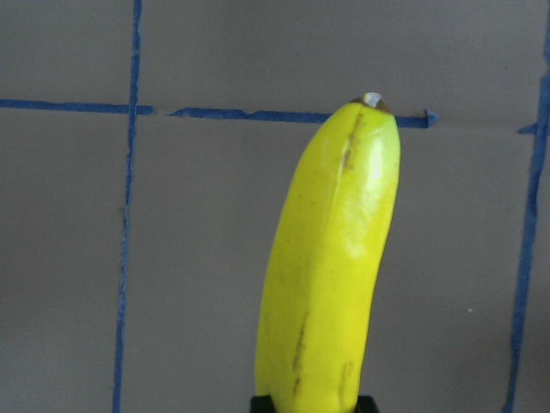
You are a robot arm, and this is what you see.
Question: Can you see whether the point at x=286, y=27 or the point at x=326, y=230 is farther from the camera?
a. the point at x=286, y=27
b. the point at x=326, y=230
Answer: a. the point at x=286, y=27

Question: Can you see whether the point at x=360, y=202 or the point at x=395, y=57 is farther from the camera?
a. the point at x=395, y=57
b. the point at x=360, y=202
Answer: a. the point at x=395, y=57

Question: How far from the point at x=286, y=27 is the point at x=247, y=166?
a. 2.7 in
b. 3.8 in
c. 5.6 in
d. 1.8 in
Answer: c. 5.6 in

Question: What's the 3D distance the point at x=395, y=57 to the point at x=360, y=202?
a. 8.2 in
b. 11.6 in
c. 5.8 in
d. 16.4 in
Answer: b. 11.6 in

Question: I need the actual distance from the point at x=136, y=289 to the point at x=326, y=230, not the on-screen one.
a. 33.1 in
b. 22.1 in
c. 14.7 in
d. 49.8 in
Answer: c. 14.7 in

